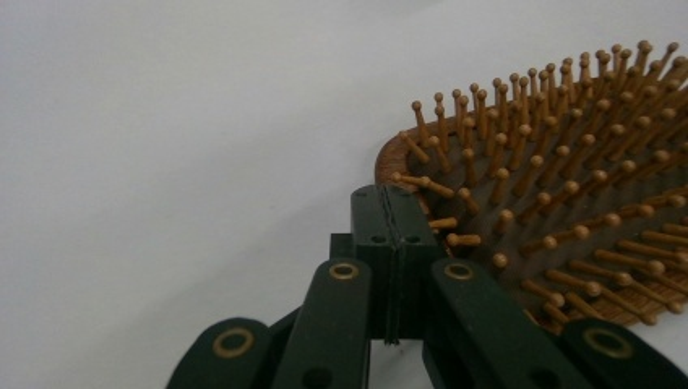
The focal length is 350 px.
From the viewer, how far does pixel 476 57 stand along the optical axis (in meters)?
0.170

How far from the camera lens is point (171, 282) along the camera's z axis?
0.116 meters

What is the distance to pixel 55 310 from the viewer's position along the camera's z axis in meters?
0.112

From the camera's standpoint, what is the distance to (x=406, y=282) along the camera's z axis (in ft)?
0.247

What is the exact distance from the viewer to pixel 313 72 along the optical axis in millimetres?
166

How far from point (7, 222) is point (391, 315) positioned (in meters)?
0.143

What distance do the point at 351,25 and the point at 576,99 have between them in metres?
0.114

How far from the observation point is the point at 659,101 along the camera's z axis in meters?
0.108

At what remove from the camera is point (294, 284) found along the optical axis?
0.377ft

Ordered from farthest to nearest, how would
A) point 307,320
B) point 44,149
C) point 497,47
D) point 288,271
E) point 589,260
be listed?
1. point 497,47
2. point 44,149
3. point 288,271
4. point 589,260
5. point 307,320

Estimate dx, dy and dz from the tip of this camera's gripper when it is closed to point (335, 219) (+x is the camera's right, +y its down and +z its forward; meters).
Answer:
(-0.013, 0.001, 0.013)

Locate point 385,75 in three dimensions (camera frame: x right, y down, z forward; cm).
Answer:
(1.9, -5.6, 16.4)

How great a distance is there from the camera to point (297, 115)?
152 millimetres

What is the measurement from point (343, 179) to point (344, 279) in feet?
0.234

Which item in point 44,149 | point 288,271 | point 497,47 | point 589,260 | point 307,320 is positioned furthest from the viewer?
point 497,47

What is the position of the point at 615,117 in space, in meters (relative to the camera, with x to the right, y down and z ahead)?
(0.085, -0.024, 0.110)

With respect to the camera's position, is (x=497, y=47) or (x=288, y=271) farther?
(x=497, y=47)

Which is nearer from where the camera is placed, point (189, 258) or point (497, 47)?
point (189, 258)

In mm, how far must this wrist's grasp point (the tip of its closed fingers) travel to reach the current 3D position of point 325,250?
21

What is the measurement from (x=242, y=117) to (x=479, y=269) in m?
0.118

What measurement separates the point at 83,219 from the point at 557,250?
0.157 metres

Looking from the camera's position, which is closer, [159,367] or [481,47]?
[159,367]

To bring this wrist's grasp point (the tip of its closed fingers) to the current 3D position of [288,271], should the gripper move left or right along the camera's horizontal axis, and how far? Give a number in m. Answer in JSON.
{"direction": "left", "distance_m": 0.028}

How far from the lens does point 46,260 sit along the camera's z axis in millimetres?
120

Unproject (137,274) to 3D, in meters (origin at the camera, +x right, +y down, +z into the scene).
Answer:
(-0.070, 0.027, 0.117)

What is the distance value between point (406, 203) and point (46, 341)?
11.6cm

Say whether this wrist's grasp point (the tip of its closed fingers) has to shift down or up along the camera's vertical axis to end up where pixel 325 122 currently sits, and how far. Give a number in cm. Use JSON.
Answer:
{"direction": "up", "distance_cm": 3.8}
